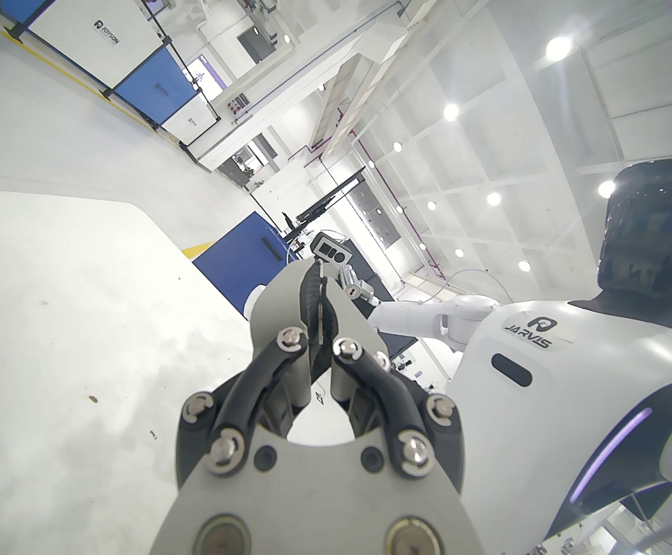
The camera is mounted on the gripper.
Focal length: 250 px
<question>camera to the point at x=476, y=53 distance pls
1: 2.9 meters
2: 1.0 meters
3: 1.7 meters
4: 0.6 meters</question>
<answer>1: 2.9 meters</answer>
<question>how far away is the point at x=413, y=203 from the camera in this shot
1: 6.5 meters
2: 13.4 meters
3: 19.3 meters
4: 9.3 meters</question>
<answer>1: 6.5 meters</answer>
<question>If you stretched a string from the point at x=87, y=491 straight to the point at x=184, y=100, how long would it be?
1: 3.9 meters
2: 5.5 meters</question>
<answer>2: 5.5 meters</answer>
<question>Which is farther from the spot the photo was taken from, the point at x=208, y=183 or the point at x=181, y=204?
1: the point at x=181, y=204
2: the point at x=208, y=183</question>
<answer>2: the point at x=208, y=183</answer>
